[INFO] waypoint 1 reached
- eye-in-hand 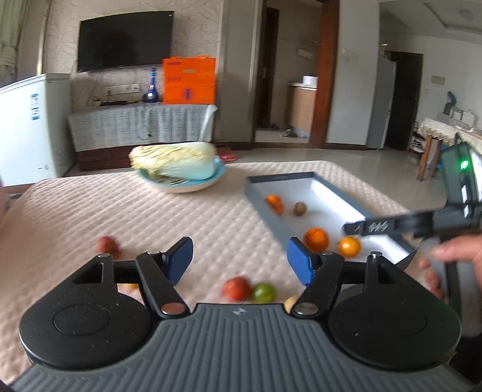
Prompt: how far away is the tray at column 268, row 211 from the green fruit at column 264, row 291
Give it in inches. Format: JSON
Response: {"result_in": 6.0}

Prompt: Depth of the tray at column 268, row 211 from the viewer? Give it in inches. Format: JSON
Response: {"result_in": 14.2}

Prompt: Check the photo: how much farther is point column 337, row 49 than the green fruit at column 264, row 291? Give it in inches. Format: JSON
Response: {"result_in": 73.8}

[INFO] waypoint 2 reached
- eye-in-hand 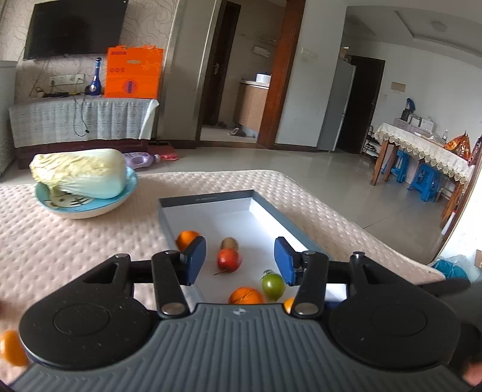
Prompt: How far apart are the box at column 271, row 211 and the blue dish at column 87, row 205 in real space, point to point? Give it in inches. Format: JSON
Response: {"result_in": 12.2}

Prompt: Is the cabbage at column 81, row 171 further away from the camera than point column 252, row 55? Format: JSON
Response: {"result": false}

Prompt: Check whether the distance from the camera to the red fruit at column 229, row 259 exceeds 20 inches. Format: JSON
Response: {"result": false}

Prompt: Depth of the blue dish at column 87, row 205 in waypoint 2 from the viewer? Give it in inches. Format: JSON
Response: {"result_in": 12.4}

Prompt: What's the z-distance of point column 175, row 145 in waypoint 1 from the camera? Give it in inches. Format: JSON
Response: {"result_in": 19.0}

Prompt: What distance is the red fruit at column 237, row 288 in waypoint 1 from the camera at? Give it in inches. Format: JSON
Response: {"result_in": 8.9}

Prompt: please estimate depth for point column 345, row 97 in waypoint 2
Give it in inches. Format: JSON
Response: {"result_in": 114.7}

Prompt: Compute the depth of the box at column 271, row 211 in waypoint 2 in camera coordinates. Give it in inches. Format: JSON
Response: {"result_in": 14.2}

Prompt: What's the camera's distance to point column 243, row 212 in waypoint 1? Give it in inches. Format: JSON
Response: {"result_in": 16.2}

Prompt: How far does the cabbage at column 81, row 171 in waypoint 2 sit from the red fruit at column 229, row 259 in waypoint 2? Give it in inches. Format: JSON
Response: {"result_in": 10.6}

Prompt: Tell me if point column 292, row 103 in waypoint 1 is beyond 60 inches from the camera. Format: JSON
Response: {"result": true}

